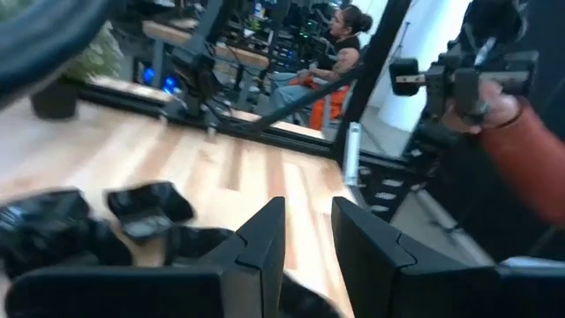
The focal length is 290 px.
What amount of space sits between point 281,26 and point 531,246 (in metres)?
2.27

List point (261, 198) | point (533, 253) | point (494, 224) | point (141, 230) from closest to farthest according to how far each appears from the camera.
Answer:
point (141, 230) < point (261, 198) < point (533, 253) < point (494, 224)

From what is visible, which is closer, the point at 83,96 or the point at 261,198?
the point at 261,198

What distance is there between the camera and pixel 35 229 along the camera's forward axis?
28.4 cm

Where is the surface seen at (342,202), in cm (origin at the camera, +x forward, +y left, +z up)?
(9.8, -2.0, -1.4)

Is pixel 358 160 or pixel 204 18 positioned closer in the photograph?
pixel 204 18

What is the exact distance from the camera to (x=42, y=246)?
0.27 m

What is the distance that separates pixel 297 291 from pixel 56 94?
504 mm

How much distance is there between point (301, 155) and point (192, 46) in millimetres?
341

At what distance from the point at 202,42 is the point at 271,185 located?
1.105 ft

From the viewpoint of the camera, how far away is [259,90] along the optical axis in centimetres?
319.2

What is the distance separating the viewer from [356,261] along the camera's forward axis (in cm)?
8.0

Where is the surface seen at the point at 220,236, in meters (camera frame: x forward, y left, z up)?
(0.342, 0.077, -0.089)

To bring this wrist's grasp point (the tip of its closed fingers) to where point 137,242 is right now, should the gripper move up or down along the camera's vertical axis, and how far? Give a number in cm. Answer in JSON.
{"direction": "down", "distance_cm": 7.6}

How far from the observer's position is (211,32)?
60.1 centimetres

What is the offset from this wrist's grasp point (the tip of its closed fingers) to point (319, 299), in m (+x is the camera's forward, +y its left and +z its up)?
(0.184, -0.026, -0.122)

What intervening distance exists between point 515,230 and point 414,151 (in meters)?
1.64

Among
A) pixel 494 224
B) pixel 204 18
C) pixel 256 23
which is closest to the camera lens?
pixel 204 18

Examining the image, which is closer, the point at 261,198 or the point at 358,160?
the point at 261,198

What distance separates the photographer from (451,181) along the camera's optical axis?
238.0 centimetres

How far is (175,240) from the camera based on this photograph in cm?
32.7

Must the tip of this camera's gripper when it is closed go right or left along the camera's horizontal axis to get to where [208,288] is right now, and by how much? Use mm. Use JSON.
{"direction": "left", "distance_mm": 19}

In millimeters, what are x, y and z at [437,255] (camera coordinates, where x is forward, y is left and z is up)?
(62, -33, -20)

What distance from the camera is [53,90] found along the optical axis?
0.47m

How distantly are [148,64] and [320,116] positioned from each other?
4.892 ft

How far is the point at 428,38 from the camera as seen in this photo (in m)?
3.25

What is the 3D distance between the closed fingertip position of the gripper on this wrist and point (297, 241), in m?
0.33
